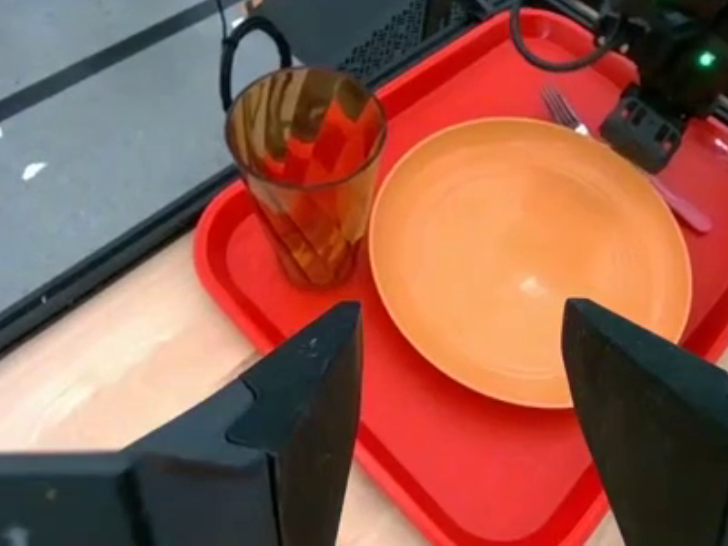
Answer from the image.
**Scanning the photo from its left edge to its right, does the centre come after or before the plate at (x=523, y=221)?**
Before.

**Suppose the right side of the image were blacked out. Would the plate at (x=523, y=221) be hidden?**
Yes.

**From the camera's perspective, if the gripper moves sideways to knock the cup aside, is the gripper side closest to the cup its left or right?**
Left.

